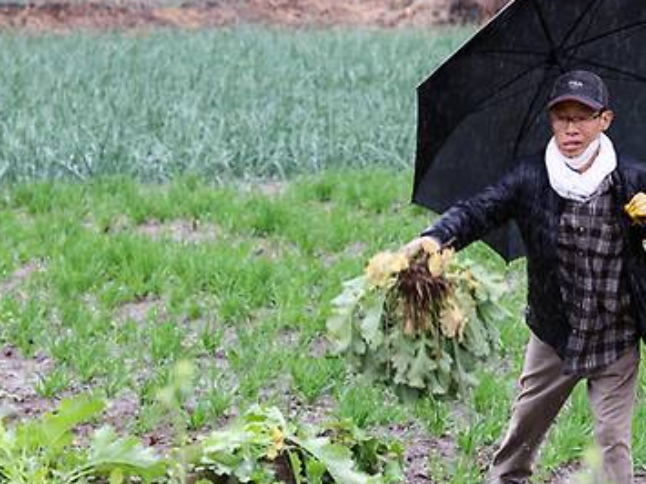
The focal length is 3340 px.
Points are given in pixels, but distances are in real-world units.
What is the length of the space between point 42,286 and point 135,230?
226 cm

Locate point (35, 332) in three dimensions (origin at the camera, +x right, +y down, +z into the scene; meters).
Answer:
(-1.12, 0.35, 13.03)

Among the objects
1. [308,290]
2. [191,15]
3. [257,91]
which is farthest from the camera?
[191,15]

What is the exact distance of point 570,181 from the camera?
8616 mm

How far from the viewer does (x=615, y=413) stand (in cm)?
878

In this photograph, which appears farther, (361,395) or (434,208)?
(361,395)

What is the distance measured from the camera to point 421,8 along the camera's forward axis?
41.3 metres

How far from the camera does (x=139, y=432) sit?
10926mm

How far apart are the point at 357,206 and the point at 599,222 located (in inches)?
362

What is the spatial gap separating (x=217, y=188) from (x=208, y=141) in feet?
6.30

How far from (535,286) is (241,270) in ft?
18.3

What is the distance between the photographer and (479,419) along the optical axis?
36.6 feet

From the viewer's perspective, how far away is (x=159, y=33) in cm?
3421

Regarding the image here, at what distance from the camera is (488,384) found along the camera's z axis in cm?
1176

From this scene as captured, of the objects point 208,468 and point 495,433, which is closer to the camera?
point 208,468

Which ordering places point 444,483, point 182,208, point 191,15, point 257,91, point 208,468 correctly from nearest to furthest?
point 208,468
point 444,483
point 182,208
point 257,91
point 191,15

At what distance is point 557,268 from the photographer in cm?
885

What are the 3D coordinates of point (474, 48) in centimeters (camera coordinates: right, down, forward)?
(40, -52, 895)

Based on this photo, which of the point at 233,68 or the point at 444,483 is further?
the point at 233,68

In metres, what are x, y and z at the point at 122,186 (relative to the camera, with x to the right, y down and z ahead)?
(-1.09, -0.30, 18.17)

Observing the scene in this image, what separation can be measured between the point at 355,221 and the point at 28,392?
16.8 ft

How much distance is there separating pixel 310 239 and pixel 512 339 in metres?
2.96

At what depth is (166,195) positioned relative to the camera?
17591 millimetres
